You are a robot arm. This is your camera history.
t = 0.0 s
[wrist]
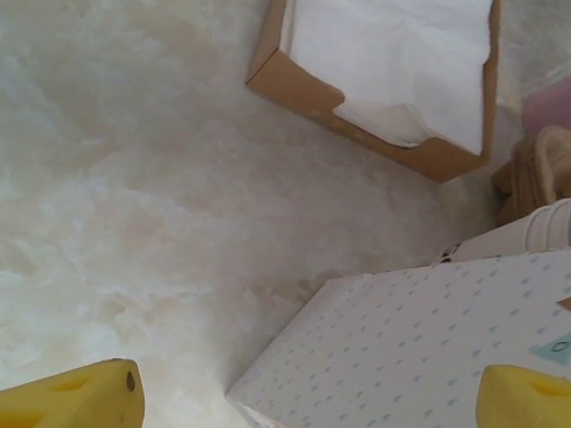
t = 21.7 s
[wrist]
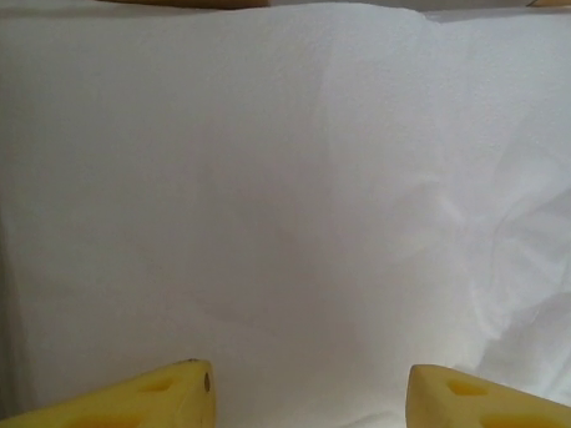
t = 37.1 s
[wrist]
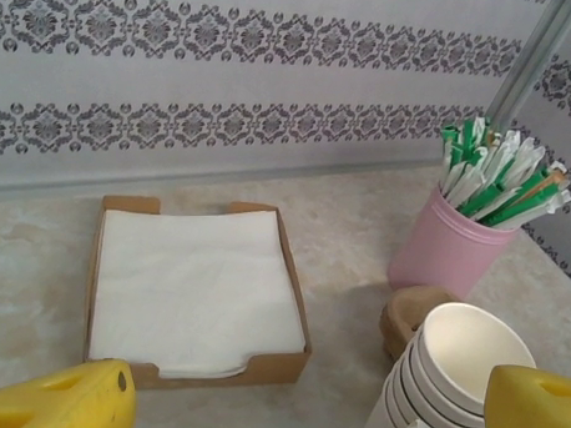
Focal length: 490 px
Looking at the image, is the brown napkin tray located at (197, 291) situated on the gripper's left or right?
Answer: The brown napkin tray located at (197, 291)? left.
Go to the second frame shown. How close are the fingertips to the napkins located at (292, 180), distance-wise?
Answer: approx 4.1 cm
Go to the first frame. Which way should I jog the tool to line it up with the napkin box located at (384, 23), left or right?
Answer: That's right.
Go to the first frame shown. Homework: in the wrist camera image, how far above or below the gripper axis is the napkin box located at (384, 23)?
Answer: You need 3.1 cm up.
